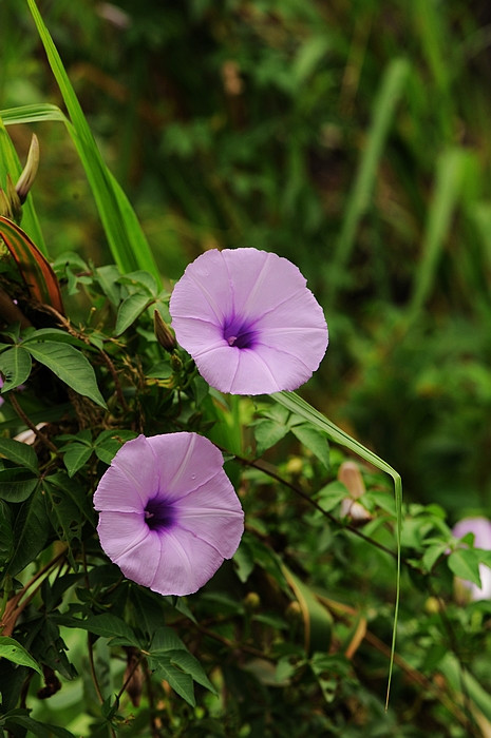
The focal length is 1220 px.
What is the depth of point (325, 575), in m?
0.73
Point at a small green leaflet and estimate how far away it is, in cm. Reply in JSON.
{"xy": [67, 367], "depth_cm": 50.4}
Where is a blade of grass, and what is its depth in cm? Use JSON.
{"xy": [366, 455], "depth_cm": 50.2}
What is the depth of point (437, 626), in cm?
66.1
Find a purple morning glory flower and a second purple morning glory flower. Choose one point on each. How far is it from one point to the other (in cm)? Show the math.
Purple morning glory flower: pixel (168, 512), depth ≈ 50.0 cm
Second purple morning glory flower: pixel (248, 321), depth ≈ 52.0 cm
Gap in the image plane ≈ 8.6 cm
Depth gap = 52.0 − 50.0 = 2.0 cm
Total distance = √(gap in the image plane² + depth gap²) = √(8.6² + 2.0²) = 8.8 cm
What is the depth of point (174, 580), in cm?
48.3
